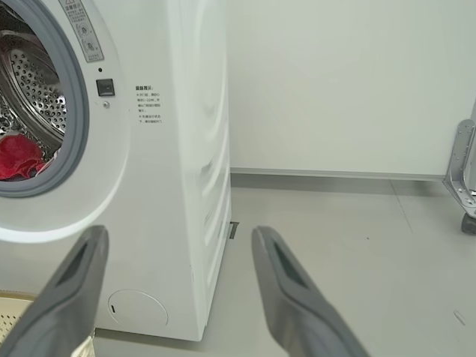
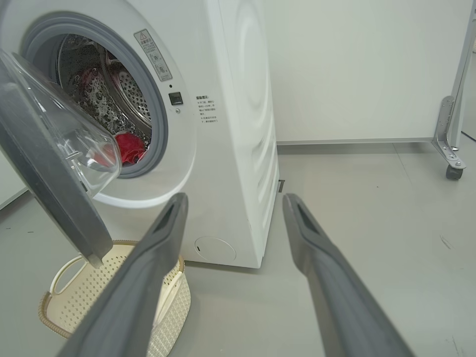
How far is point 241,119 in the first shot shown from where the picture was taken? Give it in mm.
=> 1082 mm.
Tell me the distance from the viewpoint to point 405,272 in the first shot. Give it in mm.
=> 875 mm.
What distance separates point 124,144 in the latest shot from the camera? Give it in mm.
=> 646 mm.
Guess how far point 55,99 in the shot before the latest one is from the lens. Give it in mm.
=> 729 mm.
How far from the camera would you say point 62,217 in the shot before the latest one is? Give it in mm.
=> 548 mm.
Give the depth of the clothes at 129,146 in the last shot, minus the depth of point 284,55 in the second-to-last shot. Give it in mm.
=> -359 mm.
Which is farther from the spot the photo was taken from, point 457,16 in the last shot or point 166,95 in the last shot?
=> Point 457,16 in the last shot.
